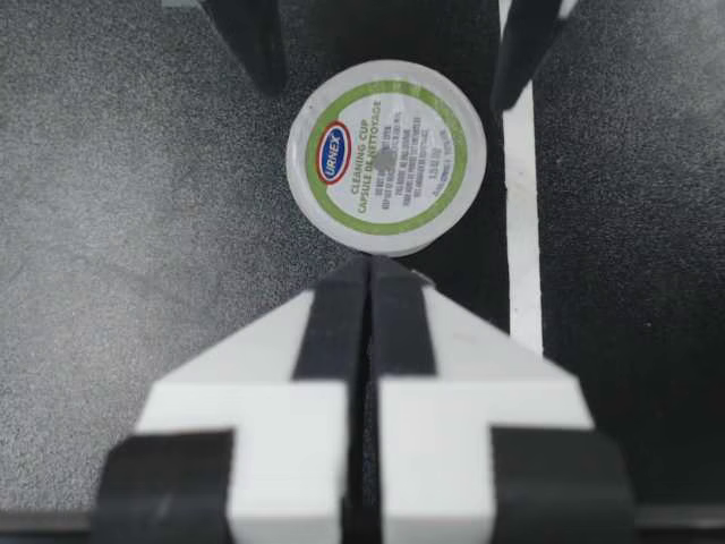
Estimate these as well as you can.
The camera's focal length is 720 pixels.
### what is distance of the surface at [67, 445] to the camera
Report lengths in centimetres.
About 21.1 cm from the camera.

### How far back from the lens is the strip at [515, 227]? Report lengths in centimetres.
I'd say 21.5 cm.

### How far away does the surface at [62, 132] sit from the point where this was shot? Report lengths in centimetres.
23.4 cm from the camera.

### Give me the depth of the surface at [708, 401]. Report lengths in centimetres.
Looks like 20.0 cm.

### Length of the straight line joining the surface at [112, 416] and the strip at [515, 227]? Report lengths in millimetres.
It comes to 131 mm.

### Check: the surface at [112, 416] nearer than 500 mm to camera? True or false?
True.

